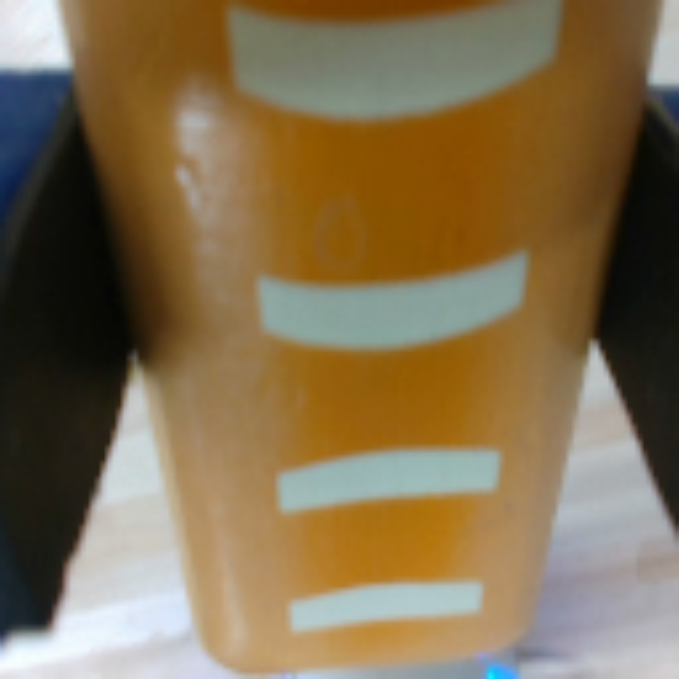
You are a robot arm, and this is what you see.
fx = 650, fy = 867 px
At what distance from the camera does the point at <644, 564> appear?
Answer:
386 millimetres.
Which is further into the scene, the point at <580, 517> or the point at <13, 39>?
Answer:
The point at <580, 517>.
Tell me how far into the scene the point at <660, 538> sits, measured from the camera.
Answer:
375 millimetres.
